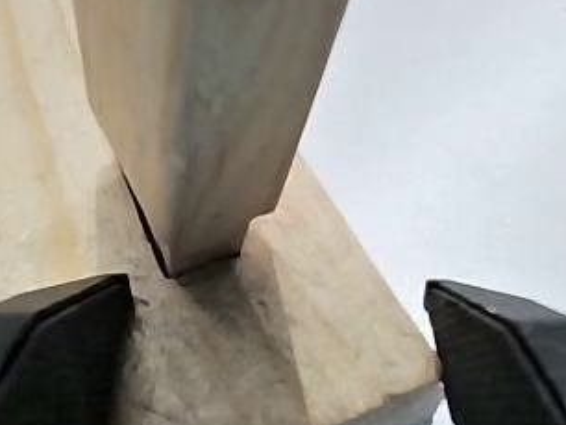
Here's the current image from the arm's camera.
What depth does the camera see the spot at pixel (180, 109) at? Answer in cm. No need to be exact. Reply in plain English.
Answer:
The z-distance from the camera to the spot at pixel (180, 109) is 6 cm.
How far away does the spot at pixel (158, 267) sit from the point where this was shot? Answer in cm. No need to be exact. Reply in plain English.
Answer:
Relative to the camera, the spot at pixel (158, 267) sits at a depth of 10 cm.
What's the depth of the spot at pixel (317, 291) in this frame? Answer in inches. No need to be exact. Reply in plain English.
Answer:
The z-distance from the camera to the spot at pixel (317, 291) is 4 in.
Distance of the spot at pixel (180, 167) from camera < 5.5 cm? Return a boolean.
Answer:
False
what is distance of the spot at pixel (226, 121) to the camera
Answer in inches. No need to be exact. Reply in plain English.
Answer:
The range from the camera to the spot at pixel (226, 121) is 3 in.
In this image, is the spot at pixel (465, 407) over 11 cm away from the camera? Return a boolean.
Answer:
False
